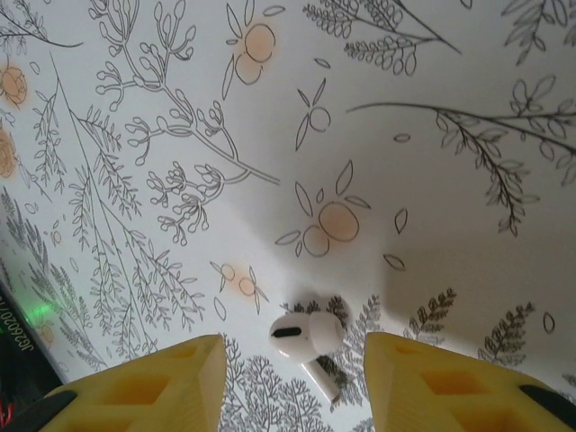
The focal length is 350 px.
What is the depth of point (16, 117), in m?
0.168
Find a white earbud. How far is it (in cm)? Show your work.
Location: (302, 337)
Opposite edges: (301, 363), (341, 323)
Apparent size = sqrt((341 - 301)^2 + (363 - 323)^2) = 57 px
Physical size ≈ 1.9 cm
Distance = focal length * physical size / apparent size = 350 * 1.9 / 57 = 11.7 cm
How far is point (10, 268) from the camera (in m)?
0.205
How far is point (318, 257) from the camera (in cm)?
11.1
